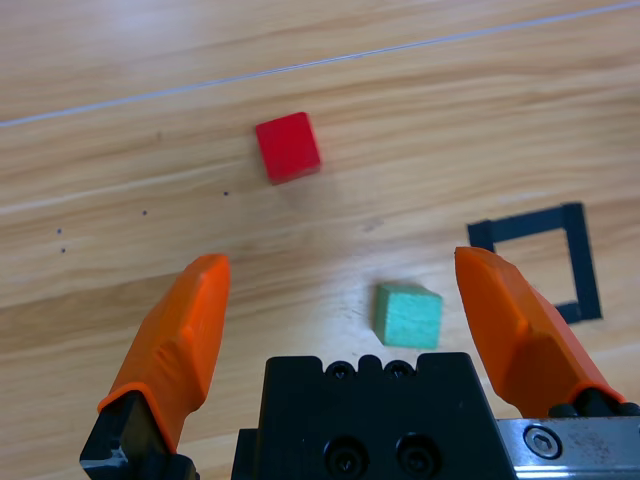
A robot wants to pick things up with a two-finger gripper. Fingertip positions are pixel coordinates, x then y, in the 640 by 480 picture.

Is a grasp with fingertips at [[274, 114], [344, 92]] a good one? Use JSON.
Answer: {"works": false, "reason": "slips"}

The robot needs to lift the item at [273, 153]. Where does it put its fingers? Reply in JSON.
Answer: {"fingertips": [[251, 164], [327, 143]]}

